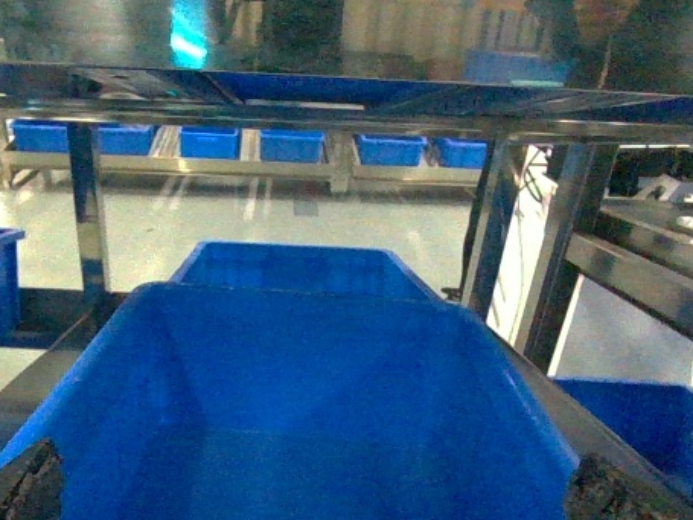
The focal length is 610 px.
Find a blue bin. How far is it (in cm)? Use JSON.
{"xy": [338, 270], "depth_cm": 109.1}
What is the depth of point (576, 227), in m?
0.933
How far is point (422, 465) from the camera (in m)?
0.619
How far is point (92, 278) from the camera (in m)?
1.076
